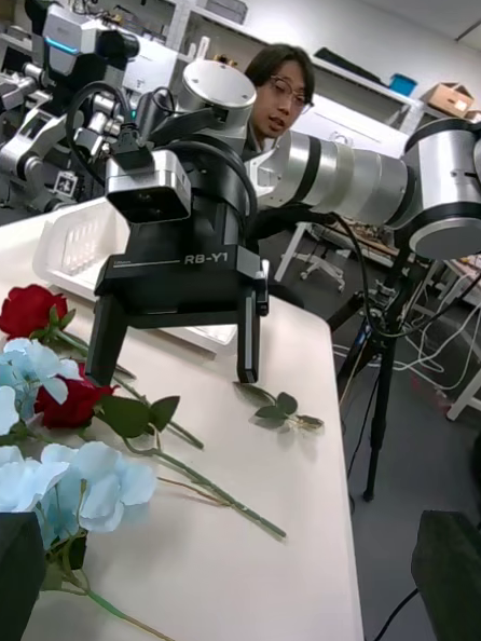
Q: What's the camera's distance to point (179, 256)? Use centimetres. A rough figure will do. Tell me briefly.
A: The depth is 28 centimetres.
Q: What's the camera's distance to point (351, 97)? Use centimetres. A rough figure will do. Tell me briefly.
A: The depth is 455 centimetres.
Q: What's the camera's distance to point (332, 55)? Use centimetres. A rough figure will do. Tell me briefly.
A: The depth is 439 centimetres.
